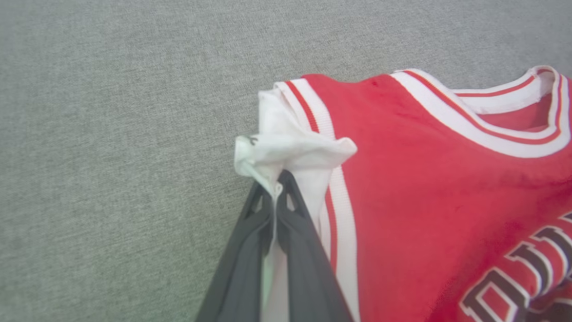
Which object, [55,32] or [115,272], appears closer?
[115,272]

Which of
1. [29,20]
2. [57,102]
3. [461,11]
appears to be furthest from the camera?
[461,11]

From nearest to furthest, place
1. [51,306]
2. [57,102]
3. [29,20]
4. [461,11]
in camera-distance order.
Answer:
[51,306] → [57,102] → [29,20] → [461,11]

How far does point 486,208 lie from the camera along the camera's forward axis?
0.478 ft

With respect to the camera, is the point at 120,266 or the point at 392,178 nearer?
the point at 120,266

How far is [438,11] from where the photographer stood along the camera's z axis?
220mm

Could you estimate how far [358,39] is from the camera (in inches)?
7.54

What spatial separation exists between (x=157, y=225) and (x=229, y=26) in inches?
5.77

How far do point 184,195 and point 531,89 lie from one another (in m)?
0.264

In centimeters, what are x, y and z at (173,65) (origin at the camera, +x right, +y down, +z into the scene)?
(-7.5, -6.3, 16.5)

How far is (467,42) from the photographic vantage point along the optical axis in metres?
0.205

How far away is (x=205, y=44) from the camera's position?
0.175m

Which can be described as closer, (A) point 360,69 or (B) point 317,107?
(B) point 317,107

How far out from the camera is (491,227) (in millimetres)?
140

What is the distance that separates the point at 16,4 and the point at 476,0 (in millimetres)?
412

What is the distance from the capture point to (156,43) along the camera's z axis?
171 millimetres

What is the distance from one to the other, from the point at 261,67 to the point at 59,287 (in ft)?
0.535

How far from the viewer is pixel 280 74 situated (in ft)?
0.557

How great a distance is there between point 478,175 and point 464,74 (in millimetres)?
88

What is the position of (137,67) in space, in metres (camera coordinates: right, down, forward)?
(-0.097, -0.062, 0.162)

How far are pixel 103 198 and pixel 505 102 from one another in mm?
273

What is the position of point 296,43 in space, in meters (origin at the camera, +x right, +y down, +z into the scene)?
(0.008, -0.087, 0.183)

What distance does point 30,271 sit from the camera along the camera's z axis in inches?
4.44
